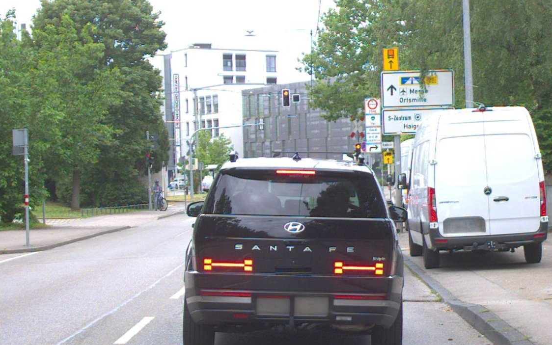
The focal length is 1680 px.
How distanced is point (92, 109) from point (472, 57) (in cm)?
2014

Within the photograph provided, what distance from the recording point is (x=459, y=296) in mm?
22169

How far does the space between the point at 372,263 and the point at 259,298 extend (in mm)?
946

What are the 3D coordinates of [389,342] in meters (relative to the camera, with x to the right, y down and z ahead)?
(0.94, 1.40, 13.93)

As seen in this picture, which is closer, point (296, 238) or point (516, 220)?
point (296, 238)

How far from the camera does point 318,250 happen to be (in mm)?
13388

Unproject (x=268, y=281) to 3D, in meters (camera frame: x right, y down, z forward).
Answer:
(-0.06, 0.86, 13.35)

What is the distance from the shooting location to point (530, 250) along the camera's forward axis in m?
28.6

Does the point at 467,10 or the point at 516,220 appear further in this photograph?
the point at 467,10

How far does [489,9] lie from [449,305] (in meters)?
22.2

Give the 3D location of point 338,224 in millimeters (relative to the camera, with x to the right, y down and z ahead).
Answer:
(495, 409, 13336)

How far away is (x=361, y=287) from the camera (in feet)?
43.8

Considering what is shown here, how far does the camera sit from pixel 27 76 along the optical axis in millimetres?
55302

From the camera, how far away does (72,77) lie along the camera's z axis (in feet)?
194

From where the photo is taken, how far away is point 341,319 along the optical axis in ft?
43.8

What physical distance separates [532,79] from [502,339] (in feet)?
94.6

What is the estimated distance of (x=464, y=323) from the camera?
727 inches

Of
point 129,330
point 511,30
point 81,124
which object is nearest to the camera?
point 129,330

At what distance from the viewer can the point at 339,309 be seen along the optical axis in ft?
42.9

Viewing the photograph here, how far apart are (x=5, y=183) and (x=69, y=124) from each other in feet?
9.28

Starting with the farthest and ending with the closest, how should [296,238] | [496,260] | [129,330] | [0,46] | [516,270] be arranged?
[0,46]
[496,260]
[516,270]
[129,330]
[296,238]

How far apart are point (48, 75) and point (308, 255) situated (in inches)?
1712

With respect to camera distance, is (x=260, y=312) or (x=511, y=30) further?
(x=511, y=30)
